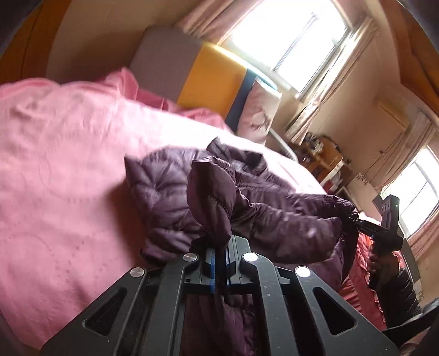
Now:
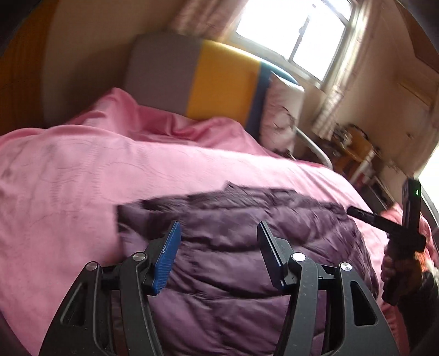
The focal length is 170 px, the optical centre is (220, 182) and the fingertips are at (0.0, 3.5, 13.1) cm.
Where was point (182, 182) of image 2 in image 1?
[181, 139]
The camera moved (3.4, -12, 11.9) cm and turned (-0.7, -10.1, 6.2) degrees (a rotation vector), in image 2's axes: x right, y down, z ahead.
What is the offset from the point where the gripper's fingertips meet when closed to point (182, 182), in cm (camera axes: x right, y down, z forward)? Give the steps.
In image 1: (181, 139)
Lens distortion: too large to triangulate
Depth ≈ 30.8 cm
Right of the camera ≈ -7.0 cm
Down from the camera ≈ 0.1 cm
From the fingertips = (right, down, depth) - fingertips = (-7.0, 0.1, 30.8) - (0.0, 3.5, 13.1) = (-7.0, -3.4, 17.7) cm
Between the fingers? no
